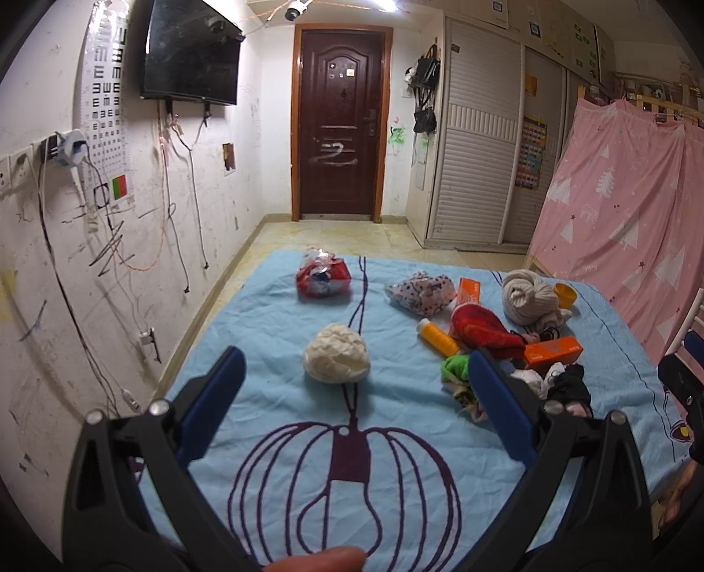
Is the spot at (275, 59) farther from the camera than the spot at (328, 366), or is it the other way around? My answer is the spot at (275, 59).
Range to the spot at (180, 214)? The spot at (180, 214) sits about 41.3 inches away.
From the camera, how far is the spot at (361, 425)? It's about 6.8 inches away.
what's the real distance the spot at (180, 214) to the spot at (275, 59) My estimate is 74.1 inches.
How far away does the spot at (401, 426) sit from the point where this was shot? About 6.8 inches.
